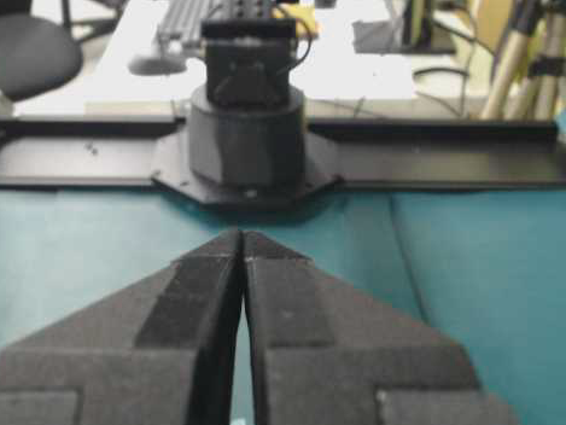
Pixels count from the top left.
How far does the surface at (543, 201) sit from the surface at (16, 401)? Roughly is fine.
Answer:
About 72 cm, straight-line.
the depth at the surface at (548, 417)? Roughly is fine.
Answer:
I'd say 49 cm.
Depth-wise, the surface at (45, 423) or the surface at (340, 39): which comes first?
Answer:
It looks like the surface at (45, 423) is nearer.
